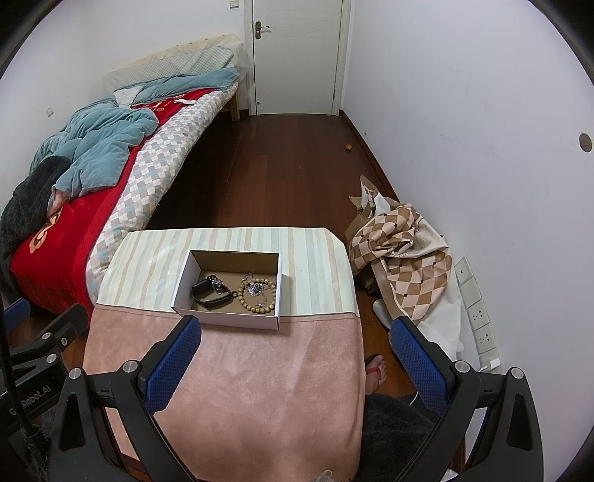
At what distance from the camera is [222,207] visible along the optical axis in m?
1.214

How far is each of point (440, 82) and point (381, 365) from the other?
113.5 cm

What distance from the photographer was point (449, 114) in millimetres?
612

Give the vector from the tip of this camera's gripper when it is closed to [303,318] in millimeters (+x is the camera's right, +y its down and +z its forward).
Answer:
(14, 85, 277)

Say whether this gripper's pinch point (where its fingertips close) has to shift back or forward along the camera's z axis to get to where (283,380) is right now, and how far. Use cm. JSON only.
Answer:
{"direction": "forward", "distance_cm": 21.0}

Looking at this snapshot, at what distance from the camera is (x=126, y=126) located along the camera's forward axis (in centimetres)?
69.3

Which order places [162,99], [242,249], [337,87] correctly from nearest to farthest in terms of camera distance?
[242,249]
[162,99]
[337,87]

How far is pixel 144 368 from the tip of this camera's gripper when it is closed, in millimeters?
88

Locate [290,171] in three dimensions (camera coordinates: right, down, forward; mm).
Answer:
(-32, -520, 1425)

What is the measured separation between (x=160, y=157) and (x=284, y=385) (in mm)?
862

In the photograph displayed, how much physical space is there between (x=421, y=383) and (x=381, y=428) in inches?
16.36

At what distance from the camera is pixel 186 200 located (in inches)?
48.96

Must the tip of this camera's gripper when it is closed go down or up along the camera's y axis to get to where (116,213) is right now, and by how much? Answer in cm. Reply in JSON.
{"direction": "up", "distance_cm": 15.1}

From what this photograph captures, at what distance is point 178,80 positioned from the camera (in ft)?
4.365

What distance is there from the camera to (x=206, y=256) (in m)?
0.418

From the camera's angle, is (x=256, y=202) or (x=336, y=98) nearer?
(x=256, y=202)

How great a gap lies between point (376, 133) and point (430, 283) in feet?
3.778

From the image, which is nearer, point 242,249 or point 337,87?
point 242,249

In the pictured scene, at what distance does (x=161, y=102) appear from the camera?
1188 mm

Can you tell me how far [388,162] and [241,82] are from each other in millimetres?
1470

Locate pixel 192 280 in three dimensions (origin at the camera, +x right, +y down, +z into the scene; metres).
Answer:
(-0.201, 0.056, 0.413)

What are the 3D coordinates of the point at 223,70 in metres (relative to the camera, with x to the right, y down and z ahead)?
(-0.587, -1.488, 1.365)

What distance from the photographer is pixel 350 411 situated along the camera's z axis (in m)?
0.306

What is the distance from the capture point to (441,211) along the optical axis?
0.794 metres

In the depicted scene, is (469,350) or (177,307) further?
(469,350)

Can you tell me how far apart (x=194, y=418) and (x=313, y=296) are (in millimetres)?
320

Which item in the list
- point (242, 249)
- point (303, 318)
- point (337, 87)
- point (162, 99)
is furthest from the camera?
point (337, 87)
